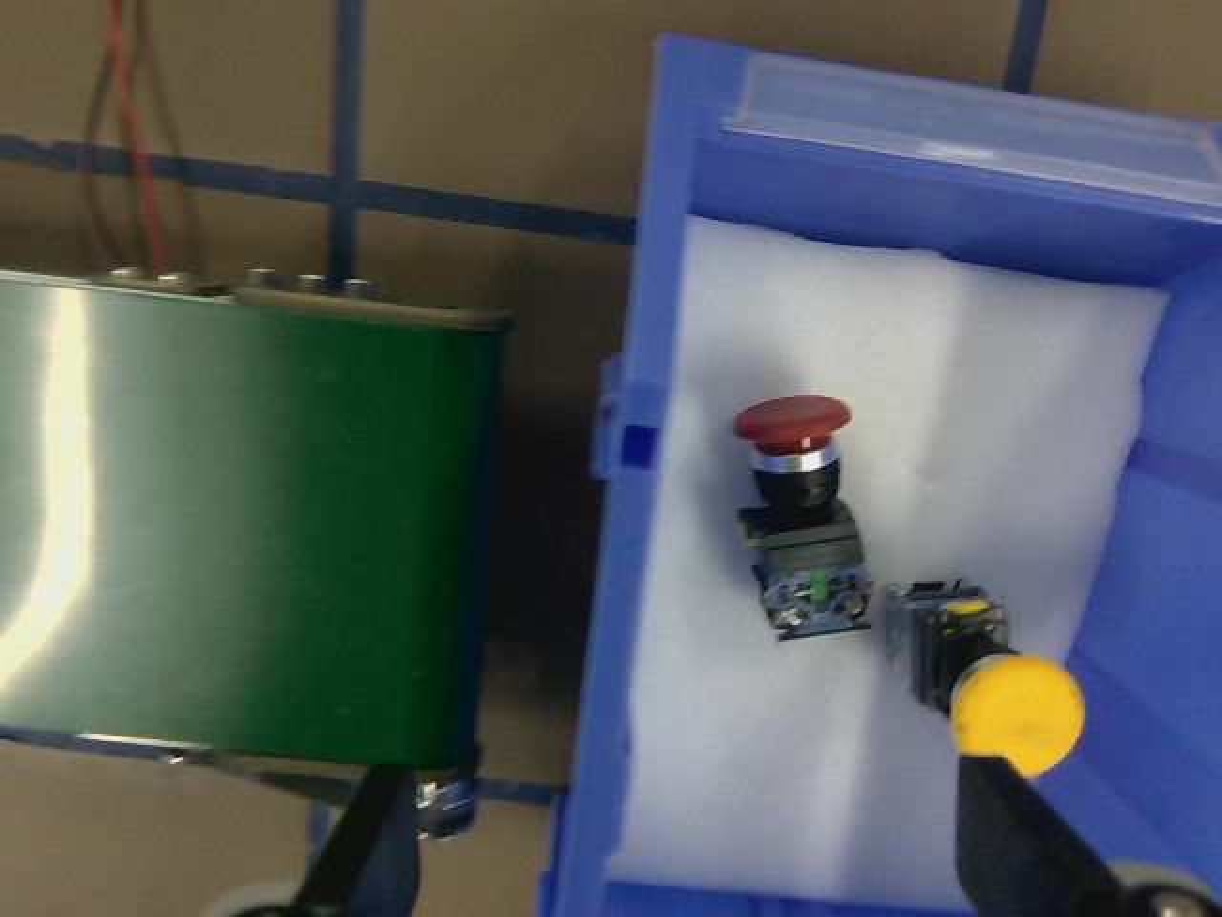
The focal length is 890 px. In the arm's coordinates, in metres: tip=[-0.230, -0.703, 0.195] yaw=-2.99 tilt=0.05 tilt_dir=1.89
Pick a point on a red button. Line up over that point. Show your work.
Red button: at (795, 425)
Where the gripper would land: (644, 542)
Error right in the image ≈ 0.048 m
Error up in the image ≈ 0.047 m
Image right, in the arm's axes = (cos(yaw), sin(yaw)) = (cos(-2.99), sin(-2.99)) = (-0.989, -0.151)
Image up, in the arm's axes = (-sin(yaw), cos(yaw)) = (0.151, -0.989)
Move = error right · image right + error up · image up = 0.048 · (-0.989, -0.151) + 0.047 · (0.151, -0.989) = (-0.040, -0.054) m
Goal = tip + move = (-0.230, -0.703) + (-0.040, -0.054) = (-0.270, -0.757) m
Length of the move = √((-0.040)² + (-0.054)²) = 0.067 m
Lined up before the move (within 0.02 m)? 0.067 ≥ 0.02, so no
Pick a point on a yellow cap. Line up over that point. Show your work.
Yellow cap: at (1020, 711)
Where the gripper would land: (644, 542)
Error right in the image ≈ 0.106 m
Error up in the image ≈ -0.033 m
Image right, in the arm's axes = (cos(yaw), sin(yaw)) = (cos(-2.99), sin(-2.99)) = (-0.989, -0.151)
Image up, in the arm's axes = (-sin(yaw), cos(yaw)) = (0.151, -0.989)
Move = error right · image right + error up · image up = 0.106 · (-0.989, -0.151) + (-0.033) · (0.151, -0.989) = (-0.110, 0.017) m
Goal = tip + move = (-0.230, -0.703) + (-0.110, 0.017) = (-0.340, -0.686) m
Length of the move = √((-0.110)² + 0.017²) = 0.111 m
Lined up before the move (within 0.02 m)? 0.111 ≥ 0.02, so no
